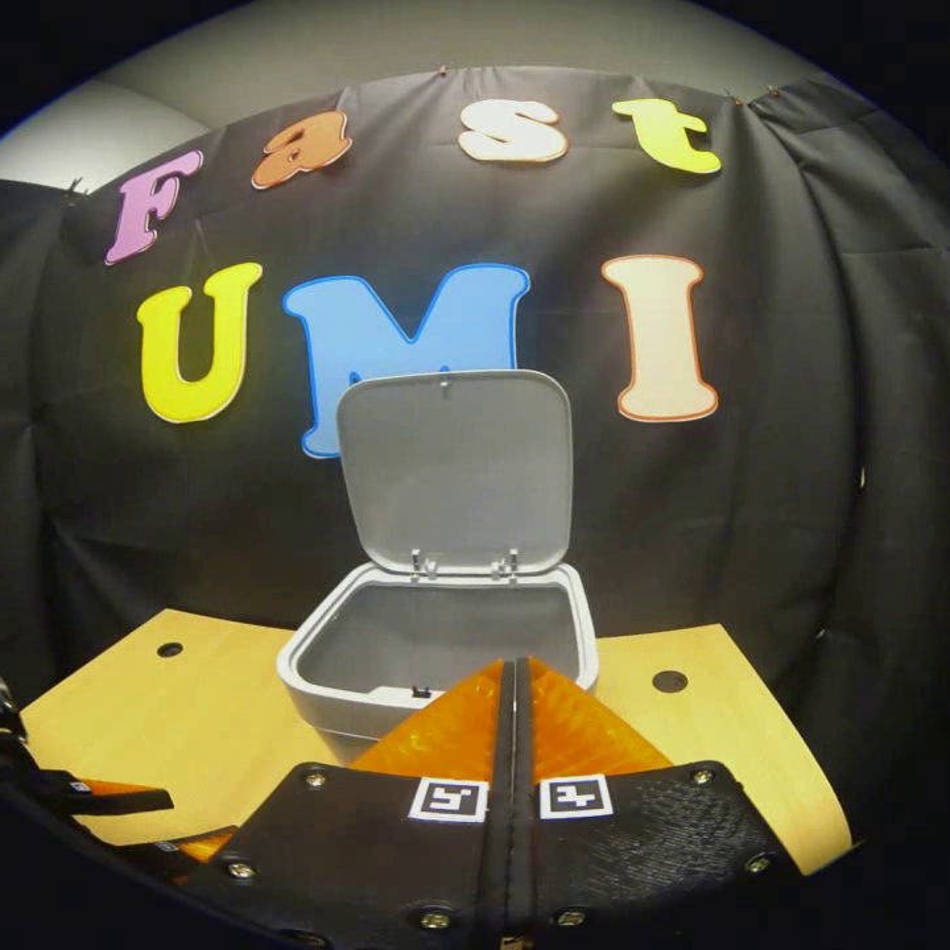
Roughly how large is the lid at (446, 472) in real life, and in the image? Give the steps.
Actual size ~ 19.7 cm
Edge pixels: (344, 475), (571, 470)
Size in pixels = sqrt((571 - 344)**2 + (475 - 470)**2) = 227 px
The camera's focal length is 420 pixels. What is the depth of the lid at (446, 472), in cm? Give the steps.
Distance from the camera = focal length * actual size / size in pixels = 420 * 19.7 / 227 = 36.4 cm
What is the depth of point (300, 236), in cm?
49.9
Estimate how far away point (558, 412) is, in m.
0.339
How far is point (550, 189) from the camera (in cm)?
49.8
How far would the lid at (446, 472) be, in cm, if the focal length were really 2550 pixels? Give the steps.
Distance from the camera = focal length * actual size / size in pixels = 2550 * 19.7 / 227 = 221.3 cm
